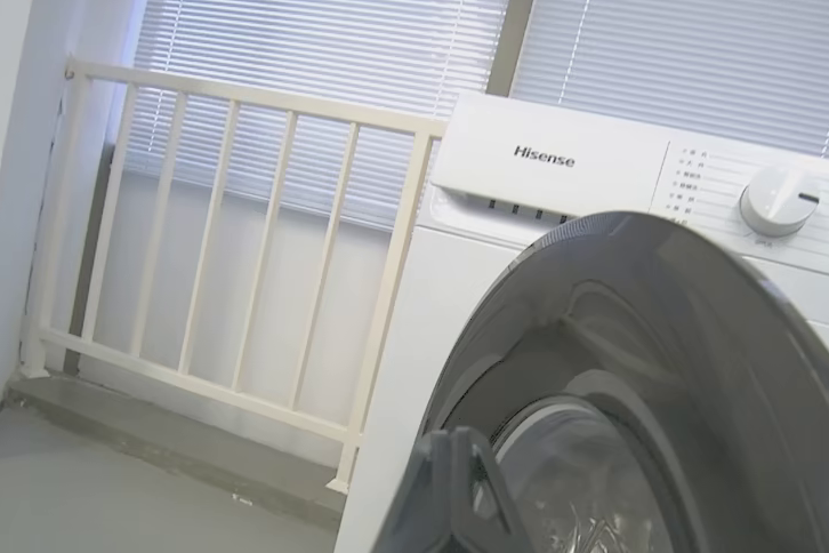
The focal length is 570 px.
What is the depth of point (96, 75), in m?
1.466
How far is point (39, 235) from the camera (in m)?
1.506
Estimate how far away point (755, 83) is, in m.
1.275
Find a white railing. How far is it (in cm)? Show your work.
Location: (363, 117)
Edges: (178, 388), (258, 88)
Apparent size = sqrt((258 - 178)^2 + (388 - 88)^2) = 310 px
Actual size: about 81.5 cm
Depth = focal length * actual size / apparent size = 570 * 81.5 / 310 = 149.9 cm
